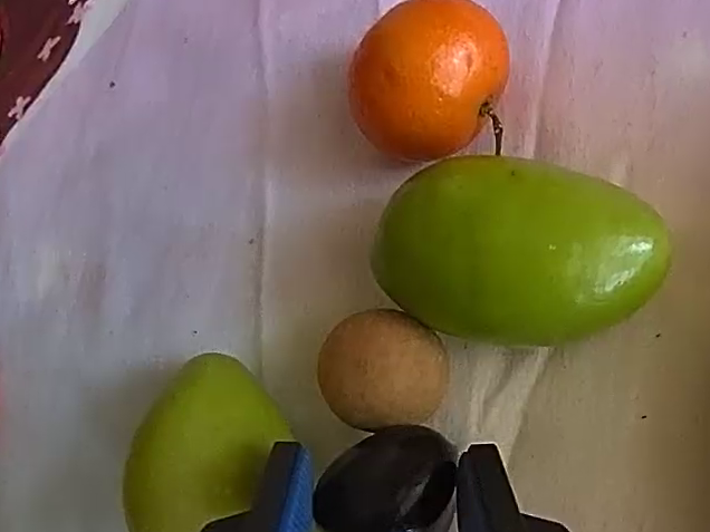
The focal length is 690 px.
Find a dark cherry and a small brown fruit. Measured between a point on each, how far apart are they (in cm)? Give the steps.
Dark cherry: at (385, 500), depth: about 11.6 cm
Small brown fruit: at (385, 369), depth: about 12.8 cm
Difference across the image: about 2.2 cm
Depth difference = 12.8 - 11.6 = 1.2 cm
Total distance = sqrt(difference across the image^2 + depth difference^2) = sqrt(2.2^2 + 1.2^2) = 2.5 cm
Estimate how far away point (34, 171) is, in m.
0.198
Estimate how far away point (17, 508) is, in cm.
16.9
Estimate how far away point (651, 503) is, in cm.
11.8
